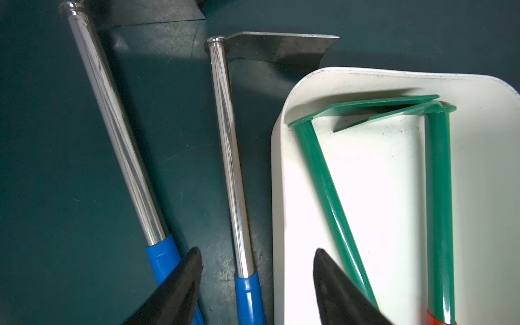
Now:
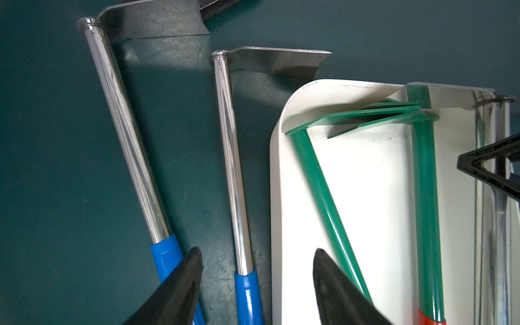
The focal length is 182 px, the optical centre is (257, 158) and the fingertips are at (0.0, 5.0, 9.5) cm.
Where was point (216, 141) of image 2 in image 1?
[213, 136]
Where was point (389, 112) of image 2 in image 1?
[401, 103]
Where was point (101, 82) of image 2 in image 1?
[88, 74]
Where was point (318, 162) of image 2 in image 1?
[323, 156]
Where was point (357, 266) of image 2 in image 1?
[361, 266]
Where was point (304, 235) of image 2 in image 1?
[307, 234]
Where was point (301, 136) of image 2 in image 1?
[305, 128]
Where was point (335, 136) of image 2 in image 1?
[342, 130]
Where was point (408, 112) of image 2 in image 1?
[422, 103]
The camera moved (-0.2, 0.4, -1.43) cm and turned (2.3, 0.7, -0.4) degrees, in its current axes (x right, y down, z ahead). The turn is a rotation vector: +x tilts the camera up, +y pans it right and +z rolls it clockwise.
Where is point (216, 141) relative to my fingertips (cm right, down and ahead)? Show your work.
Match in image 1: (213, 136)
Lens distortion: small
Without the rotation = (213, 136) rotated by (-2.3, -0.7, 0.4) degrees = (211, 143)
Shift in x = 211 − 216 = -5 px, too small to triangulate
Depth by eye ≈ 22.9 cm
Right of the camera = (x − centre x) × depth ÷ focal length = (216 − 257) × 22.9 ÷ 182 = -5.2 cm
Down from the camera = (y − centre y) × depth ÷ focal length = (141 − 158) × 22.9 ÷ 182 = -2.1 cm
From the fingertips = (right, down, depth) − fingertips = (-5.2, -2.1, 22.9) − (0.0, 5.0, 9.5) = (-5.2, -7.1, 13.4) cm
Would closing now pinch that exact spot? no
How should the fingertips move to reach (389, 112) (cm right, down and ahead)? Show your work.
Match in image 1: (401, 103)
Lens distortion: small
Without the rotation = (401, 103) rotated by (-2.3, -0.7, 0.4) degrees = (396, 112)
Shift in x = 396 − 389 = 7 px, too small to triangulate
Depth by eye ≈ 20.0 cm
Right of the camera ≈ 14.5 cm
Down from the camera ≈ -4.7 cm
From the fingertips = (right, down, depth) − fingertips = (14.5, -4.7, 20.0) − (0.0, 5.0, 9.5) = (14.5, -9.7, 10.5) cm
Would closing now pinch that exact spot? no
